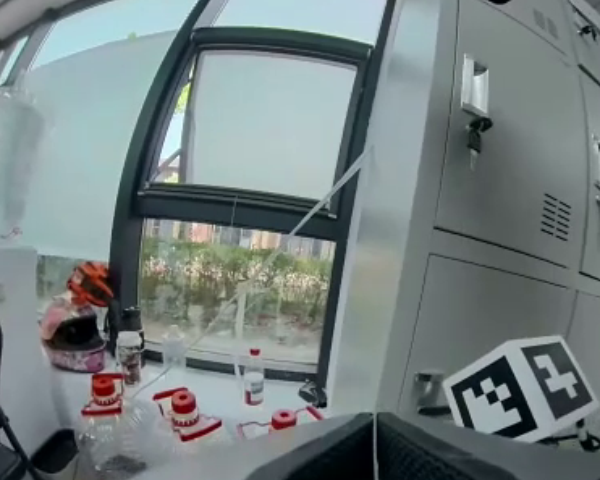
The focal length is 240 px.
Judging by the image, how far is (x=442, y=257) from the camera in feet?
0.806

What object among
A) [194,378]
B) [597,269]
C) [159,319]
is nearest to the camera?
[597,269]

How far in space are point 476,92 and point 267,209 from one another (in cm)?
80.4

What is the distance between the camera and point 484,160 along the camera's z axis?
25.2cm

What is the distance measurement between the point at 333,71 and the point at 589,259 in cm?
121.0

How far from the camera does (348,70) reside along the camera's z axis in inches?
42.30

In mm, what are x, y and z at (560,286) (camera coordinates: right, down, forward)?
(378, 49, 226)

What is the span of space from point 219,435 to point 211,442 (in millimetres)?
28

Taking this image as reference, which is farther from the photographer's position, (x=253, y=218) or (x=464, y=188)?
(x=253, y=218)

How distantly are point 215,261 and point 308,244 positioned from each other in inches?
15.32

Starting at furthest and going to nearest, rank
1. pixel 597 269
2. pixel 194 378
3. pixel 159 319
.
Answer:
1. pixel 159 319
2. pixel 194 378
3. pixel 597 269

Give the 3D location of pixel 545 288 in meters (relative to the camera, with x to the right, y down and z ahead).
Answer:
(0.341, 0.051, 0.228)

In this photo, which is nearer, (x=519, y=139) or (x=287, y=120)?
(x=519, y=139)

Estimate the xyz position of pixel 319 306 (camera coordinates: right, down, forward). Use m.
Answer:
(0.073, 0.271, 0.986)

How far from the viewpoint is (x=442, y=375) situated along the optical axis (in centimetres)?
22.8

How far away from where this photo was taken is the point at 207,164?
3.628ft

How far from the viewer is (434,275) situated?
244 mm

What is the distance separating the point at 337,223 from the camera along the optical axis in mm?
965

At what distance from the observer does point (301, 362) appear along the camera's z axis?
38.48 inches

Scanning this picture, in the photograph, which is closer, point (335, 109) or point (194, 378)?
point (194, 378)

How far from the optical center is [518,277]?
0.234 meters

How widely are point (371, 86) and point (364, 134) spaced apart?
24.3 centimetres

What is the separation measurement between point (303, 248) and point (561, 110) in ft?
2.942
